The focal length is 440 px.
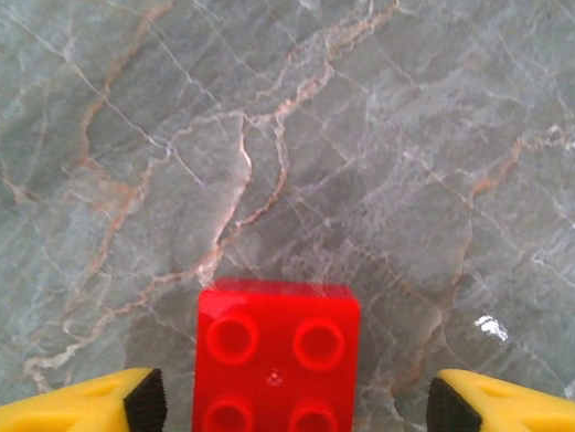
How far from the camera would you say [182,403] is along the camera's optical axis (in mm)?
103

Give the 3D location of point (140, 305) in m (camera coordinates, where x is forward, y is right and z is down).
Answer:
(0.103, -0.035, 0.021)

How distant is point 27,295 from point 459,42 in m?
0.119

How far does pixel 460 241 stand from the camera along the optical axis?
0.101 metres

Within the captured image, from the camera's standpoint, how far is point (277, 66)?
10.2 centimetres

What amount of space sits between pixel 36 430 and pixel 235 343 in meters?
0.035

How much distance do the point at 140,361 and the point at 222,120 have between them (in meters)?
0.061

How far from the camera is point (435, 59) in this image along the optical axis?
101 mm

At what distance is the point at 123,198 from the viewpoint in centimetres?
10.3

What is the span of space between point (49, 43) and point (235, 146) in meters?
0.051

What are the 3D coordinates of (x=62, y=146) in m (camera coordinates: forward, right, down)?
(0.104, -0.054, -0.017)

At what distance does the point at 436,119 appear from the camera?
0.331ft

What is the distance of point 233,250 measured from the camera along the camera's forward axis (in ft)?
0.336

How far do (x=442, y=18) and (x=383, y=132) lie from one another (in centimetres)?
2.9

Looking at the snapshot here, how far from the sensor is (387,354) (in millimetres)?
101

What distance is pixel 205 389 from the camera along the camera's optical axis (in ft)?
0.270

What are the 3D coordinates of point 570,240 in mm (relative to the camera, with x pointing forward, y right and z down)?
(100, 66, 6)

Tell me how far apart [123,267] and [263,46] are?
6.2cm
